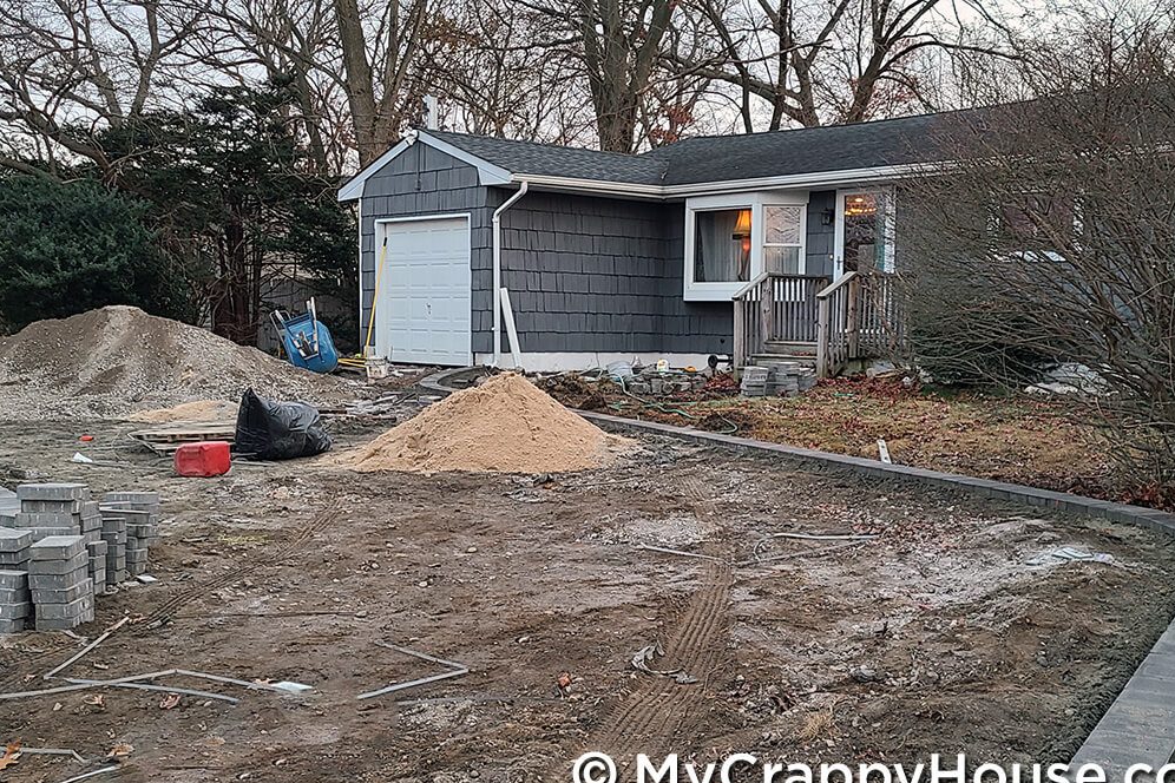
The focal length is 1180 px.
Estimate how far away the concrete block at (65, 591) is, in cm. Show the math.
Edges: (30, 590), (93, 590)
Physical span: about 26.0 cm
Span in the image = 93 - 30 = 63 px
Depth = focal length * physical span / span in the image = 1180 * 26.0 / 63 = 487.0 cm
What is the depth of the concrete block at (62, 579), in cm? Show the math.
Edges: (29, 583), (89, 575)
Physical span: about 25.1 cm
Span in the image = sqrt((89 - 29)^2 + (583 - 575)^2) = 61 px
Depth = focal length * physical span / span in the image = 1180 * 25.1 / 61 = 485.5 cm
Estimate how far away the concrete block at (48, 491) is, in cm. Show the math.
Edges: (16, 492), (88, 492)
Physical span: about 32.7 cm
Span in the image = 88 - 16 = 72 px
Depth = focal length * physical span / span in the image = 1180 * 32.7 / 72 = 535.9 cm
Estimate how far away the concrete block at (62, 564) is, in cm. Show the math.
Edges: (28, 570), (88, 561)
Physical span: about 25.4 cm
Span in the image = sqrt((88 - 28)^2 + (570 - 561)^2) = 61 px
Depth = focal length * physical span / span in the image = 1180 * 25.4 / 61 = 491.3 cm
